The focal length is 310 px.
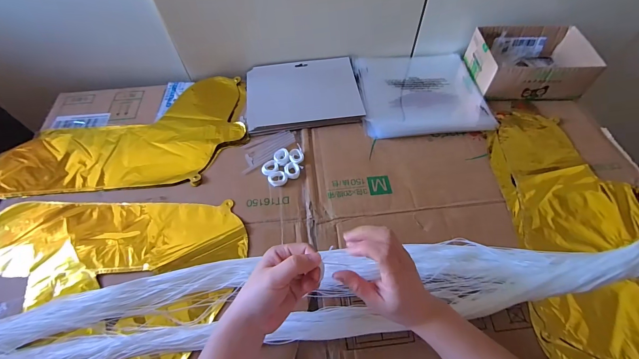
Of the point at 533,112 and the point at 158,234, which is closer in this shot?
the point at 158,234

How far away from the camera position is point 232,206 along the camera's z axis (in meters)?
0.461

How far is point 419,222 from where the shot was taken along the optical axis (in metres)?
0.444

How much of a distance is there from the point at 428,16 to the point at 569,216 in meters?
0.413

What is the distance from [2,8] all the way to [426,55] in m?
0.894

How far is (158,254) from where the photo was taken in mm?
423

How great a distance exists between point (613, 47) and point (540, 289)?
2.038 ft

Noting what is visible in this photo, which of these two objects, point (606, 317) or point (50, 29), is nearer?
point (606, 317)

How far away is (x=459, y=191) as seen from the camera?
1.526ft

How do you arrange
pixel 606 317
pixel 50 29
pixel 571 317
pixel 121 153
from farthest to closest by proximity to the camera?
pixel 50 29 → pixel 121 153 → pixel 606 317 → pixel 571 317

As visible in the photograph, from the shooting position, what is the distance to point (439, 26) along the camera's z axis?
601mm

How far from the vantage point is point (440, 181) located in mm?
477

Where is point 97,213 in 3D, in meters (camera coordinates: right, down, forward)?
(-0.331, 0.051, 0.457)

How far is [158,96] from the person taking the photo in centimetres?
59.9

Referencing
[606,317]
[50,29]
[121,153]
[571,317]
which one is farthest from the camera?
[50,29]

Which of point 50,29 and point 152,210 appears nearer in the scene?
point 152,210

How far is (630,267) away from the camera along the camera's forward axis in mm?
385

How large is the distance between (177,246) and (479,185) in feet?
1.485

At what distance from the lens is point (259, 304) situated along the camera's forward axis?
0.965ft

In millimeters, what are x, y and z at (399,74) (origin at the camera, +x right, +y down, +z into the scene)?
(160, -209, 611)

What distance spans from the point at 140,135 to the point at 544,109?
726 millimetres

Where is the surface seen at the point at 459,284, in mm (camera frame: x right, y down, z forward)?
(181, 135, 398)

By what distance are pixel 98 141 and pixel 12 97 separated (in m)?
0.397
